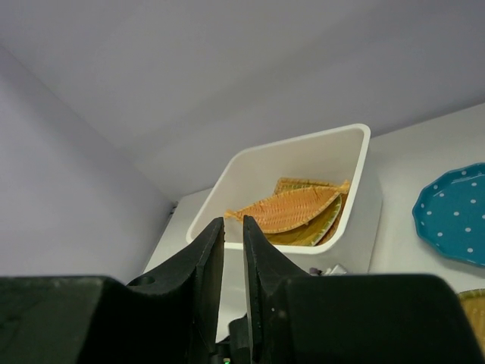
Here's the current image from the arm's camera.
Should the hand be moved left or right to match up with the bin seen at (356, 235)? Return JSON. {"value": "right"}
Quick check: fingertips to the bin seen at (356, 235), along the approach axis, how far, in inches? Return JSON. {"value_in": 5.8}
